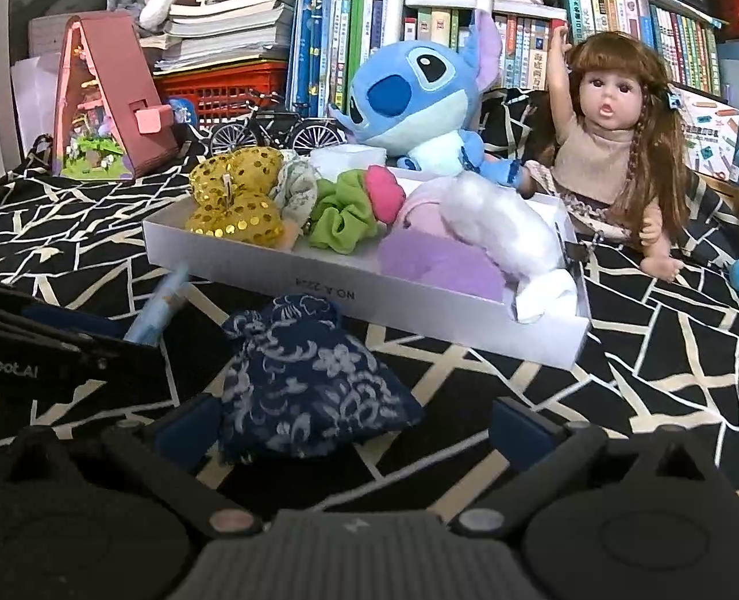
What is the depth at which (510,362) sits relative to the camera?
227 millimetres

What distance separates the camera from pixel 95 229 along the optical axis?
347 mm

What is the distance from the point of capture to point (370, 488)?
157 mm

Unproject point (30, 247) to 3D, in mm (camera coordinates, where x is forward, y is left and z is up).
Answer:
(318, 328, 50)

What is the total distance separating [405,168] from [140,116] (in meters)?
0.370

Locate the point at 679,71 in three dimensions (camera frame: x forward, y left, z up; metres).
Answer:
(0.398, -0.417, 0.302)

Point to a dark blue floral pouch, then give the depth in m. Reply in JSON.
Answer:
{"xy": [299, 383], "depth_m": 0.160}

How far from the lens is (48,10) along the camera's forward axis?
1.465 ft

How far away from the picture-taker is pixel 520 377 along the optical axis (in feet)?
0.713

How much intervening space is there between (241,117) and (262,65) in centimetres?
8.0

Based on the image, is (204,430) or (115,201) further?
(115,201)

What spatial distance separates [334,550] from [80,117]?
669mm

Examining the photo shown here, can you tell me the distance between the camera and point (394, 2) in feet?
1.424

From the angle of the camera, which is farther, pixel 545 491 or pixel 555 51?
pixel 555 51

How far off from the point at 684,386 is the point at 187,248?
0.337 metres

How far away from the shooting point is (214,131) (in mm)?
541

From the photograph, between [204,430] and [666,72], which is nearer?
[204,430]

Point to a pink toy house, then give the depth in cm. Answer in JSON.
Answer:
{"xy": [104, 95], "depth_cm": 43.2}

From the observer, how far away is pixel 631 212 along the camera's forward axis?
0.362 metres
